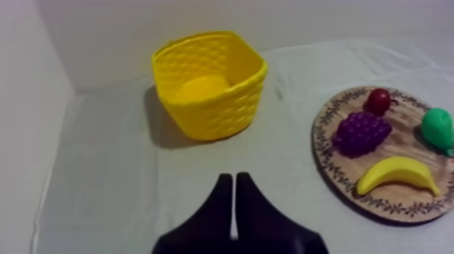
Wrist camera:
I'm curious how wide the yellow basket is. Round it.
Best guess: 7 inches.
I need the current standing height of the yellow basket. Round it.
I'd say 5 inches.
